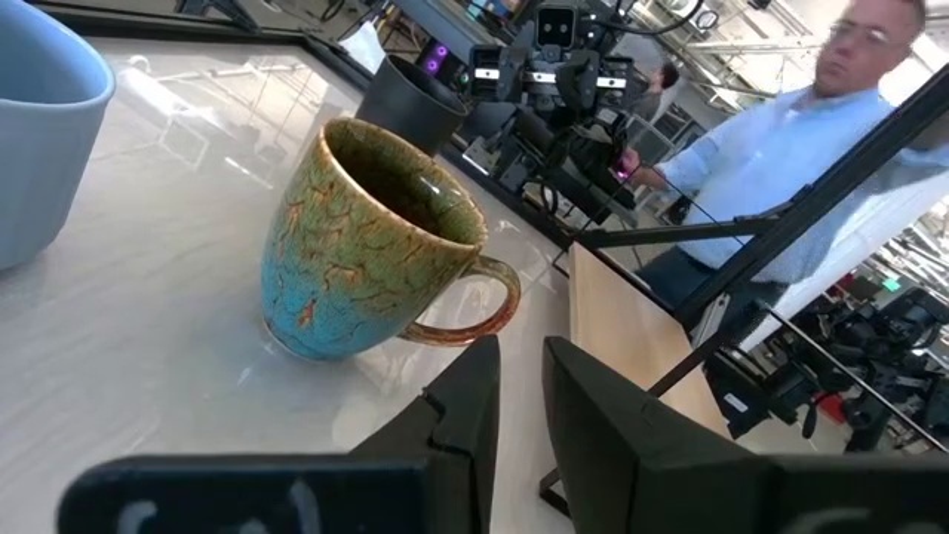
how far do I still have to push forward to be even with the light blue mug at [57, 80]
Approx. 129 millimetres.
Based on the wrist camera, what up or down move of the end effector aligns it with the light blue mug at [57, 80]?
Nudge it 63 millimetres up.
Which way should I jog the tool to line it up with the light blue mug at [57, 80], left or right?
The answer is left.
